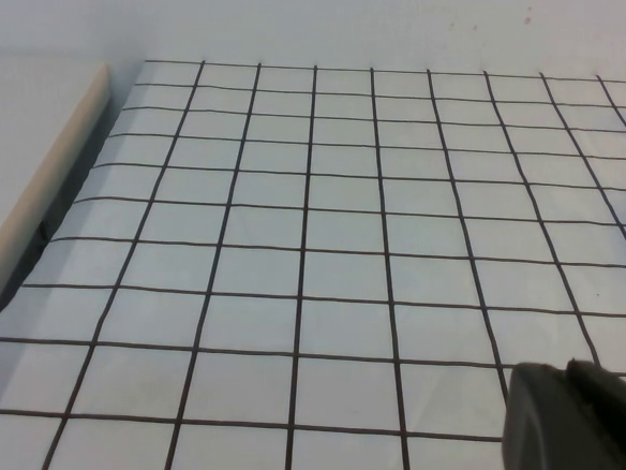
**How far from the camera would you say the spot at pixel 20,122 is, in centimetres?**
50.5 cm

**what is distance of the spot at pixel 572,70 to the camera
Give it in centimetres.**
65.1 cm

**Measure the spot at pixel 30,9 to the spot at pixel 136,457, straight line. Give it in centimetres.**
44.1 cm

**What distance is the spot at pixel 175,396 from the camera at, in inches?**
13.3 in

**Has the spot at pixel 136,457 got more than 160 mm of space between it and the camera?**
yes

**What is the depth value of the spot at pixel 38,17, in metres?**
0.588 m

